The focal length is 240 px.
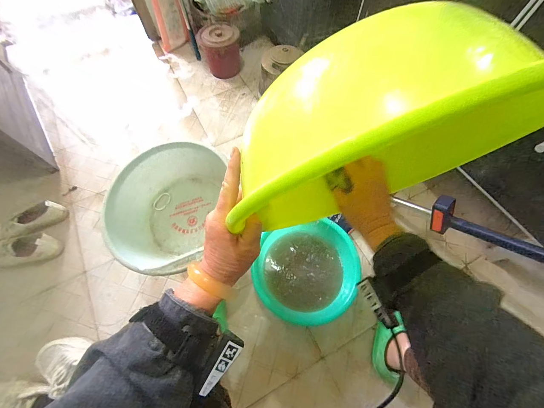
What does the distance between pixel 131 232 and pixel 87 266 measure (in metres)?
0.403

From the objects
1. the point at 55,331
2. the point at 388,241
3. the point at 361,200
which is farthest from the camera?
the point at 55,331

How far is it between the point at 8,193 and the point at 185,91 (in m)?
0.875

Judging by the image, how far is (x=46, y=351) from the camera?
2.498ft

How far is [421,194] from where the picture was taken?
3.508ft

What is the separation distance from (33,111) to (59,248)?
0.723 meters

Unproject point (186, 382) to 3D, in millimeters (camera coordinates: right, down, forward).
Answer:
(-94, 195, 266)

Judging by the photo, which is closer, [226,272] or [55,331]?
[226,272]

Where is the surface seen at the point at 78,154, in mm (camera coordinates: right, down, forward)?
(-865, -222, 1090)

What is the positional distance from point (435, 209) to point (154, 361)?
2.839 feet

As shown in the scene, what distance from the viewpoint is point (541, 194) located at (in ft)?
2.184

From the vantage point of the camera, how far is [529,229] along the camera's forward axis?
73.0 centimetres

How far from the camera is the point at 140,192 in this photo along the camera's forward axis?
2.269 feet

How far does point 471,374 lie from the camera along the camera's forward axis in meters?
0.222

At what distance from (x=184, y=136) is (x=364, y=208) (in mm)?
1035

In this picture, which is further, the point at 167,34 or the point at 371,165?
the point at 167,34

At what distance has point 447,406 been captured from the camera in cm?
23.4

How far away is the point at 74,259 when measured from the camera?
0.905 metres

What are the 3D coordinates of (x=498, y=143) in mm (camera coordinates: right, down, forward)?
(291, -78, 313)

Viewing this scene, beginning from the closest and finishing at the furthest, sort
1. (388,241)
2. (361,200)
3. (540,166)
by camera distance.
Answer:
(388,241) → (361,200) → (540,166)

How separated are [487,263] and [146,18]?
2.002 meters

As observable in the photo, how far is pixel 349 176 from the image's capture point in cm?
39.5
